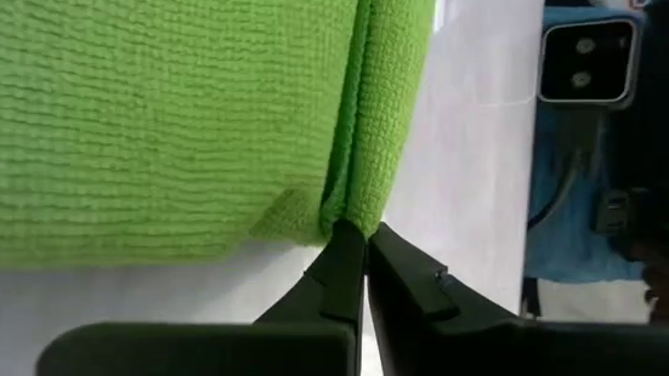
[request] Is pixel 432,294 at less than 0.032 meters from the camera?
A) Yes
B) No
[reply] B
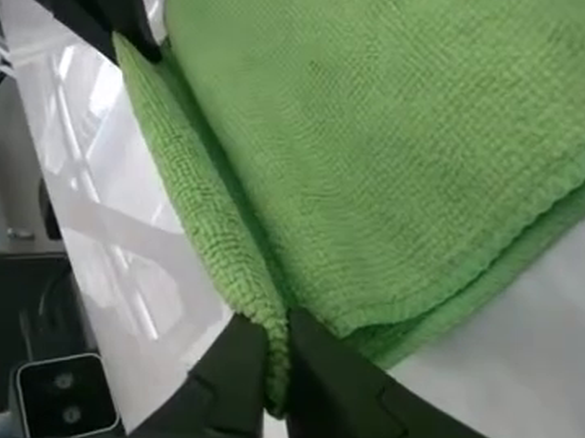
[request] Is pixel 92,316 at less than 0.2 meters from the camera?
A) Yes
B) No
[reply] B
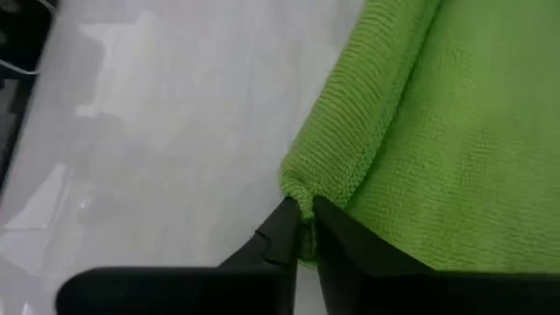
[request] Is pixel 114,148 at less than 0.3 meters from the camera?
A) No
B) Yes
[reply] B
